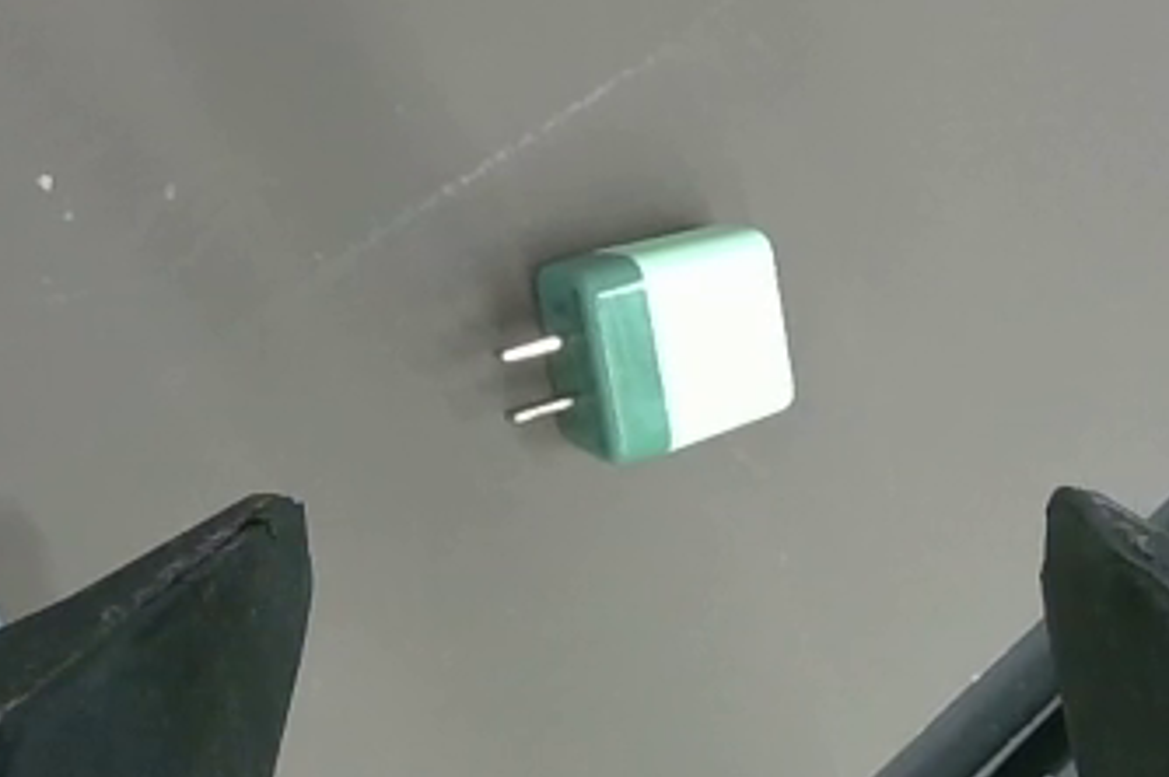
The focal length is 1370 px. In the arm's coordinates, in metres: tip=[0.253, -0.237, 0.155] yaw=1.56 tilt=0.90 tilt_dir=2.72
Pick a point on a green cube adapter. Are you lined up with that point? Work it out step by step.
Green cube adapter: at (663, 348)
Where the gripper would land, going straight down: (363, 407)
Offset right in the picture ≈ 0.055 m
Offset up in the picture ≈ 0.012 m
Picture right, in the arm's axes = (cos(yaw), sin(yaw)) = (cos(1.56), sin(1.56)) = (0.011, 1.000)
Picture up, in the arm's axes = (-sin(yaw), cos(yaw)) = (-1.000, 0.011)
Move = offset right · picture right + offset up · picture up = 0.055 · (0.011, 1.000) + 0.012 · (-1.000, 0.011) = (-0.011, 0.055) m
Goal = tip + move = (0.253, -0.237) + (-0.011, 0.055) = (0.242, -0.182) m
Distance to move = √((-0.011)² + 0.055²) = 0.056 m
Lined up (within 0.02 m)? 0.056 ≥ 0.02, so no
